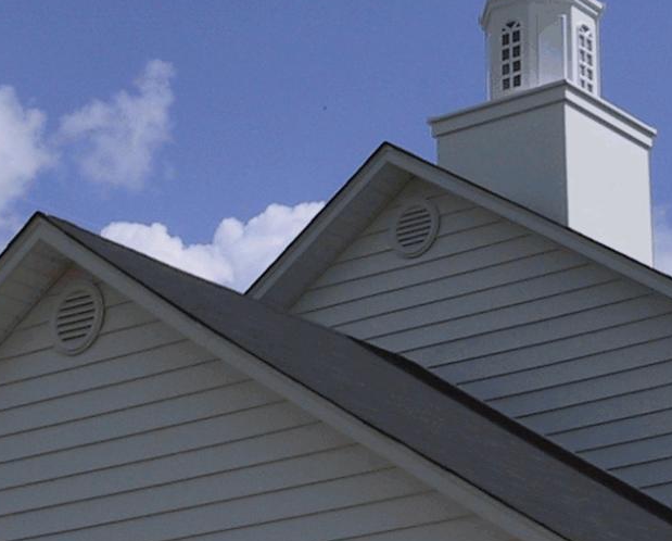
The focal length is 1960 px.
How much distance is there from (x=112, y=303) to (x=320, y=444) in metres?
2.38

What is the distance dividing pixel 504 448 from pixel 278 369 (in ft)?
7.28

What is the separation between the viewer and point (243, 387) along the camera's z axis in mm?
13368

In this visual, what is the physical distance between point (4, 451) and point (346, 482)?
320 cm

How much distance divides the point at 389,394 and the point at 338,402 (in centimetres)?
196

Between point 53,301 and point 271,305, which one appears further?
point 271,305

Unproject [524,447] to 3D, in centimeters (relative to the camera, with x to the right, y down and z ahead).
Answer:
(145, 135, 1509)

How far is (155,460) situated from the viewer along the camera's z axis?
1371cm

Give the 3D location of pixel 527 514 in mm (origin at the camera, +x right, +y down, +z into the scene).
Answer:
(1101, 1400, 11347)

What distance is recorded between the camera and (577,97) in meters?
19.9

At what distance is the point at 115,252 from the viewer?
14713 millimetres

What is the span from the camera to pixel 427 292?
62.4 ft

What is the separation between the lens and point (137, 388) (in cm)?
1400

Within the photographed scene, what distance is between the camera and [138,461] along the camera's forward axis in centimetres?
1381

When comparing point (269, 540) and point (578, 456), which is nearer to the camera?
point (269, 540)

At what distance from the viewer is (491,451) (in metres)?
13.7

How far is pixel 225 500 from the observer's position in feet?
43.3

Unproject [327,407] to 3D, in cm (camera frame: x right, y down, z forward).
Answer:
(-5, 87, 1255)

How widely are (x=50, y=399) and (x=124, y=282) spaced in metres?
1.15

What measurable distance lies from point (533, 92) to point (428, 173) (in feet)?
5.83
